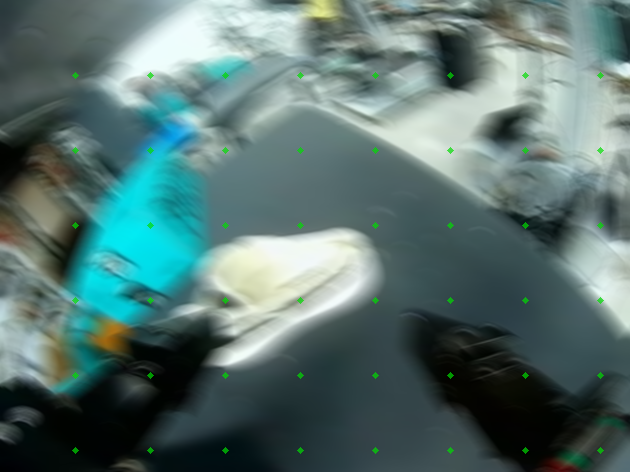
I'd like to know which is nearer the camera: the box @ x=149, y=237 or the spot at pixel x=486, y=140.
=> The box @ x=149, y=237 is closer.
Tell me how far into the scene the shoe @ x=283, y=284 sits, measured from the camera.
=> The shoe @ x=283, y=284 sits about 0.313 metres away.
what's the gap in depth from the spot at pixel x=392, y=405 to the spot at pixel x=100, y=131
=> 0.943 metres, approximately.
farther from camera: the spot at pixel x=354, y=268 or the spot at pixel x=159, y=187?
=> The spot at pixel x=159, y=187 is more distant.
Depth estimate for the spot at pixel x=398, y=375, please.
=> Approximately 0.221 metres.
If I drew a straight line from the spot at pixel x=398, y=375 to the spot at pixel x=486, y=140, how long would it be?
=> About 1.061 metres.
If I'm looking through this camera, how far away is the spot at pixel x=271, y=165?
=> It's 0.565 metres away.
